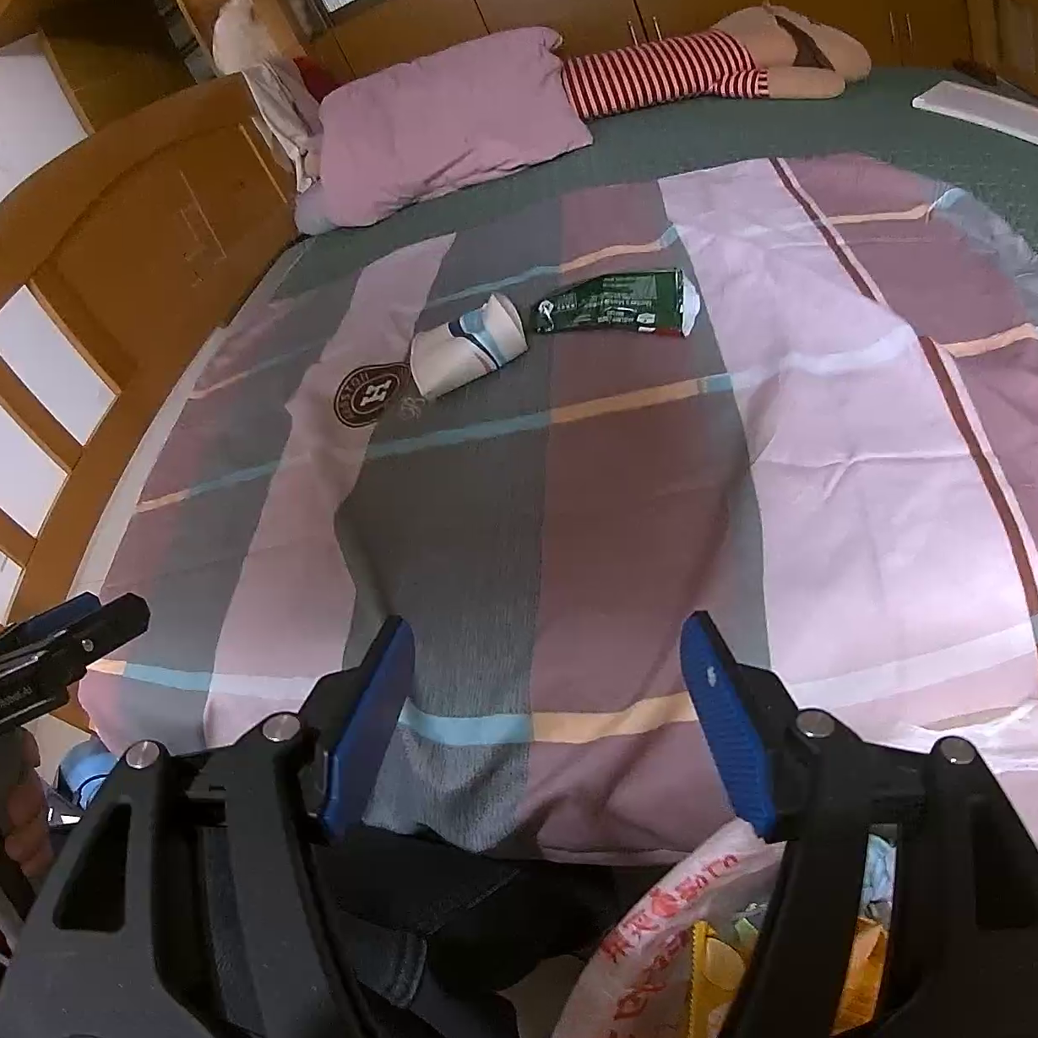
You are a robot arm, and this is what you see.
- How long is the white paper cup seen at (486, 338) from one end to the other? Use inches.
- 4 in.
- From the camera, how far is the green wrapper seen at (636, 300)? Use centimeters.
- 37 cm.
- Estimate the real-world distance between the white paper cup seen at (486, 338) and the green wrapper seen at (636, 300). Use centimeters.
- 12 cm.
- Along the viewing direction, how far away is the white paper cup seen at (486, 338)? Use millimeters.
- 374 mm.
